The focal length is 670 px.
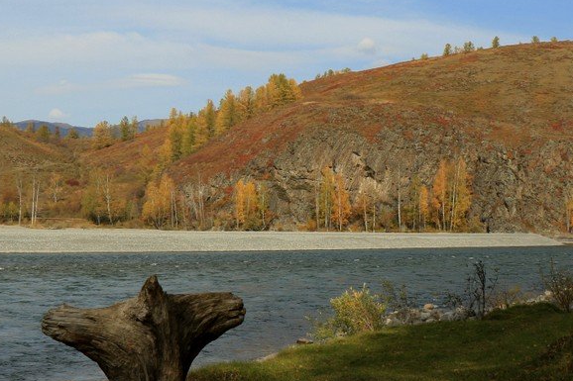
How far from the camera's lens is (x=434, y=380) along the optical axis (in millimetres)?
12470

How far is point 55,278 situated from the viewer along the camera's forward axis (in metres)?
44.8

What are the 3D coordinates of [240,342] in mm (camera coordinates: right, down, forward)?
(-1618, 5316, 23188)

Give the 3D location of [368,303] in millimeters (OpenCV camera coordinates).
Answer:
(2590, 3604, 21336)

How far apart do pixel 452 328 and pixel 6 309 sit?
855 inches

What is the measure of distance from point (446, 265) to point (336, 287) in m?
21.4

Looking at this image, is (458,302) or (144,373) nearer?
(144,373)

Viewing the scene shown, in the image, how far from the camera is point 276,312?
3044cm

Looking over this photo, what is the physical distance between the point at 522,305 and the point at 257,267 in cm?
3497

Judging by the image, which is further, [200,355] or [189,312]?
[200,355]

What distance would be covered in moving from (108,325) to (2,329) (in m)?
21.4

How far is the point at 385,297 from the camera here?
34989 millimetres

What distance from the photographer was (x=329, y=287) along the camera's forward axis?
4055cm

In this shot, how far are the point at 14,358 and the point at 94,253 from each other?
50521 millimetres

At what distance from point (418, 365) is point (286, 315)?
1583cm

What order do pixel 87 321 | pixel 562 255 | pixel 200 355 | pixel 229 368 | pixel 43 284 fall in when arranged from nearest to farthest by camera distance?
pixel 87 321, pixel 229 368, pixel 200 355, pixel 43 284, pixel 562 255

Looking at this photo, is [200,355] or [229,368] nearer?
[229,368]

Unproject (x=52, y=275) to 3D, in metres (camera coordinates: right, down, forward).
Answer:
(-16.57, 6.02, 46.71)

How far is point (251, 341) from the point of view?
76.6 feet

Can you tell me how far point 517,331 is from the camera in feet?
56.0

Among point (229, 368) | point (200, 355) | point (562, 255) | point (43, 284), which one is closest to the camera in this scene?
point (229, 368)

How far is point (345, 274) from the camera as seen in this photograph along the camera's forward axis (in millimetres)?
49157

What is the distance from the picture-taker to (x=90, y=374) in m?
19.7
